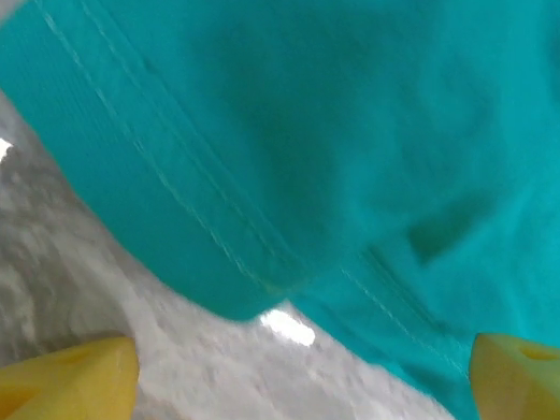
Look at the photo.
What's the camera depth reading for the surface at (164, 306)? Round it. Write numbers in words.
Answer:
Nine centimetres.
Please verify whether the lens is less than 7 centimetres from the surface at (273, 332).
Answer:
No.
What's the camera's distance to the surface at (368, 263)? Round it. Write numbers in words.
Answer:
Ten centimetres.
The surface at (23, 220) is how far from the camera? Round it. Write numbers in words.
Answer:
Eight centimetres.
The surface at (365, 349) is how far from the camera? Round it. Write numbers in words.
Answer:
Eleven centimetres.
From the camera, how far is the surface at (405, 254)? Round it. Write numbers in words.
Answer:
Ten centimetres.
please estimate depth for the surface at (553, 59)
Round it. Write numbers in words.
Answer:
Nine centimetres.
